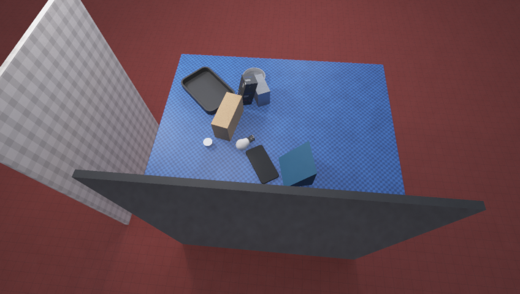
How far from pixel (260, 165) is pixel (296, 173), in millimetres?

137

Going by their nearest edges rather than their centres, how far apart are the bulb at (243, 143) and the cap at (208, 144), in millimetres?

90

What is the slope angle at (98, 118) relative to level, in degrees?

90

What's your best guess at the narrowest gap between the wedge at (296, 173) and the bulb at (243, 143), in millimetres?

110

